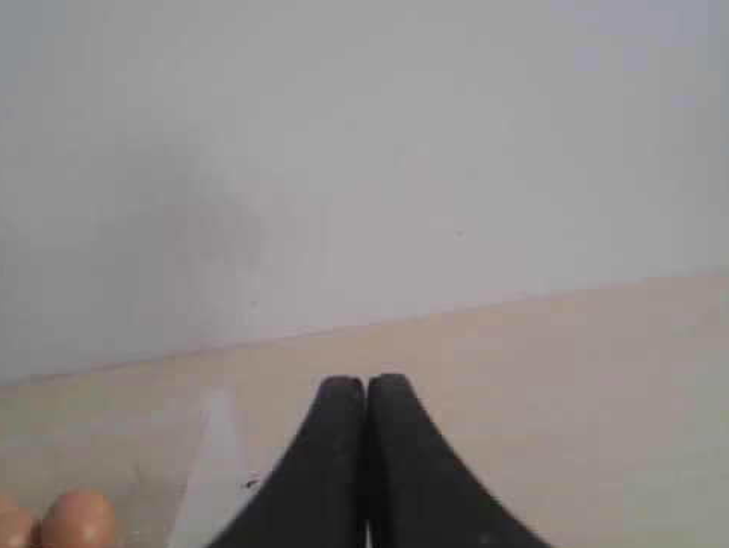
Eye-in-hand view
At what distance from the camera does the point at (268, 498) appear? 3.3in
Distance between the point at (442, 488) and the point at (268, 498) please 0.8in
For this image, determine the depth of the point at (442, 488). 3.3in
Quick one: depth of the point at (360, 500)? 3.8in
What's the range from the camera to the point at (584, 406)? 21.7in
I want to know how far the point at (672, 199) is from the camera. 27.2in
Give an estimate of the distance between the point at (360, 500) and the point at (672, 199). 26.2in
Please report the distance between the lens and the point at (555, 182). 26.8in
